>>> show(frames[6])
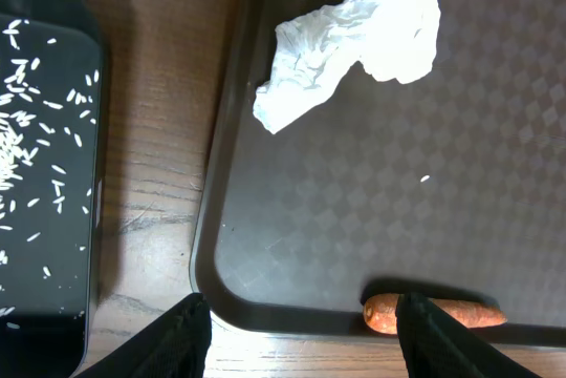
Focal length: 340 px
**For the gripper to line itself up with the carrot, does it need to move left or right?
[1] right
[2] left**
1

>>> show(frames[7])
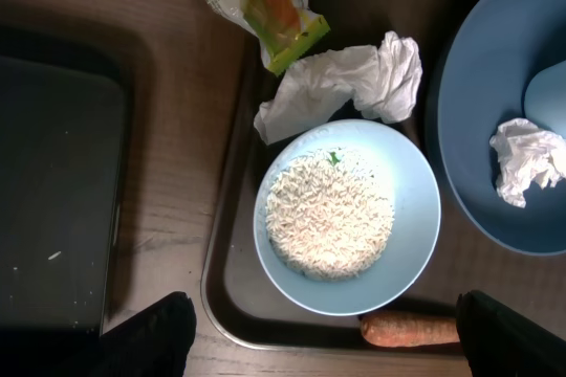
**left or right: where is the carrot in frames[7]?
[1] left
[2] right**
2

